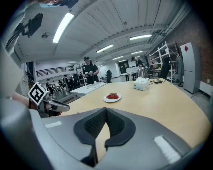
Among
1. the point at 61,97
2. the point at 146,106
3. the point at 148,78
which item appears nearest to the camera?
the point at 146,106

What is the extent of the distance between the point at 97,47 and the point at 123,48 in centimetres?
227.5

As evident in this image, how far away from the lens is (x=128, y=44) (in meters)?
3.146

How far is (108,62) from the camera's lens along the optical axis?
4.867 metres

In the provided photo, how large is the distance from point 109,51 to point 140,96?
4.741m

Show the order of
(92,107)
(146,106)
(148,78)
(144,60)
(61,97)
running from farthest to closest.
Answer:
(144,60) → (61,97) → (148,78) → (92,107) → (146,106)

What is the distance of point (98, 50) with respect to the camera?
2.782 meters

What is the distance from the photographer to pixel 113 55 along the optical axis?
4529 millimetres

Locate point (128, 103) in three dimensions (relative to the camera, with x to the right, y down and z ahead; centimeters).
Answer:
(13.8, 12.9, 29.5)

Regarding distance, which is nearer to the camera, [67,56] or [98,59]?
[67,56]

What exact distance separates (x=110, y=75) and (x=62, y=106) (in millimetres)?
2329

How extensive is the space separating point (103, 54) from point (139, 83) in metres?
4.794

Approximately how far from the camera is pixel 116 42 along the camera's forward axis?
8.820ft

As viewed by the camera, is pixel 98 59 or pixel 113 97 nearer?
pixel 113 97

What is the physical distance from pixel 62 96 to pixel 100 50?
12.356 ft

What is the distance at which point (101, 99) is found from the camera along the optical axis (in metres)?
0.436

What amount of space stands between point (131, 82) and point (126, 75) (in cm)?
190.6

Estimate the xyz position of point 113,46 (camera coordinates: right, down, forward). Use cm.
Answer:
(53.4, -276.7, 319.2)

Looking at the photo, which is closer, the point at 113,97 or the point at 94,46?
the point at 113,97

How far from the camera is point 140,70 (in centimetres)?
52.4

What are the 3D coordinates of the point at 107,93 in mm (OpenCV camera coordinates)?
(10, 108, 546)

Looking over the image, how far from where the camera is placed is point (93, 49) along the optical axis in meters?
2.736

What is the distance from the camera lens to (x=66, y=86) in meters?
3.763
